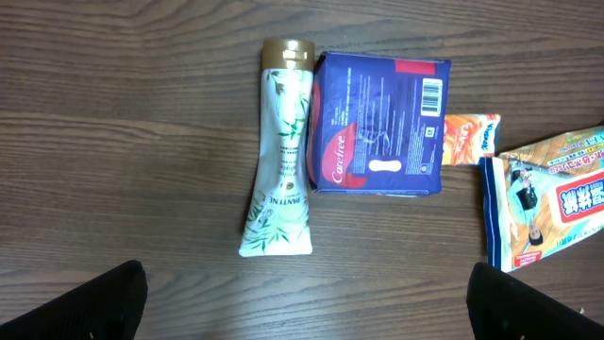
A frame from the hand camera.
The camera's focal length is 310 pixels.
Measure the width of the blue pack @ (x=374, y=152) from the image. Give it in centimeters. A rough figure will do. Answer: About 12 cm
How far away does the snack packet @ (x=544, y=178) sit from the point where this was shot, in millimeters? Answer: About 325 mm
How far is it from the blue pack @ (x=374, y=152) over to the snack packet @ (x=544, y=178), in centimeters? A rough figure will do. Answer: About 20 cm
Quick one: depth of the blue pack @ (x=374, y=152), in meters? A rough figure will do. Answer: About 0.27 m
